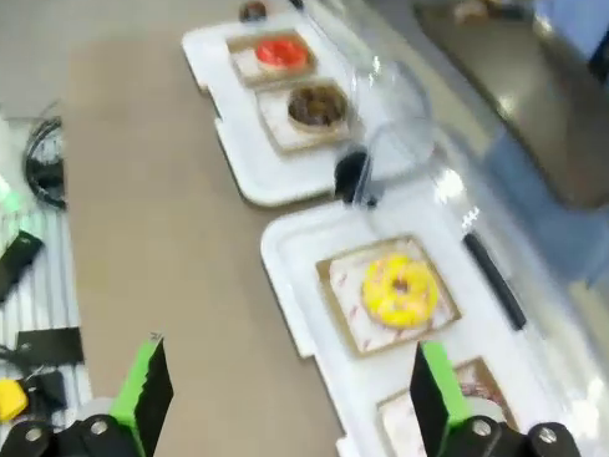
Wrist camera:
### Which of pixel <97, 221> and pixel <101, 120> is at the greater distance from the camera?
Pixel <101, 120> is further away.

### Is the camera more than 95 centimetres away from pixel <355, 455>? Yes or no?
no

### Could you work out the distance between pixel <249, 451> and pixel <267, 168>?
~38.9 centimetres

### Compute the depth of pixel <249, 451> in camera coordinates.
Roughly 43.8 centimetres.

